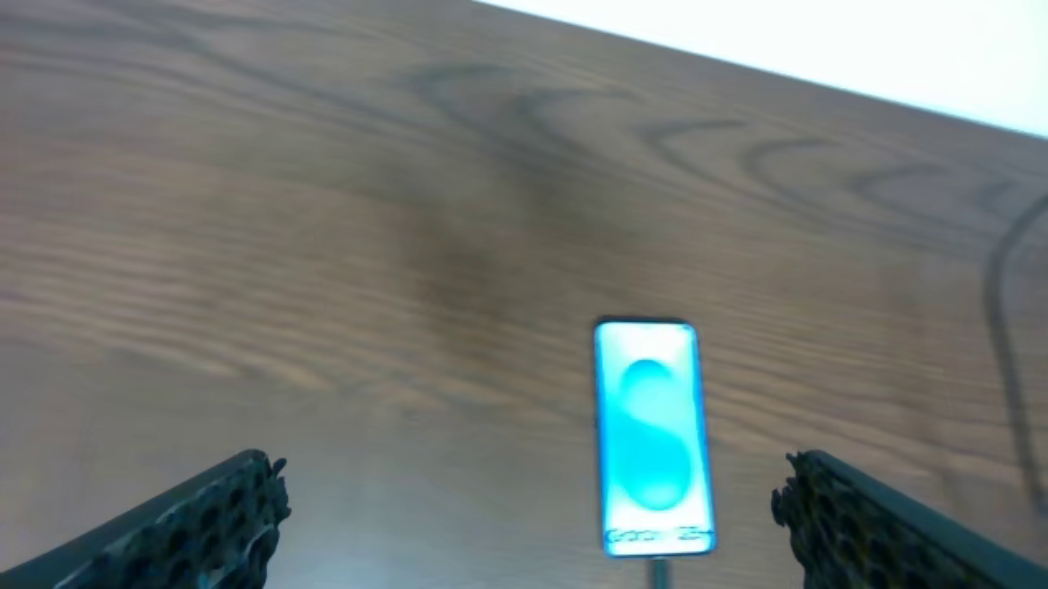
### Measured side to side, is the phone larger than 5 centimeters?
Yes.

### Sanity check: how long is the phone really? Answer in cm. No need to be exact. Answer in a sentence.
The physical length of the phone comes to roughly 16 centimeters.

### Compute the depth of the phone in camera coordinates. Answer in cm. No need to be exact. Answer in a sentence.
From the lens, the phone is about 35 centimeters away.

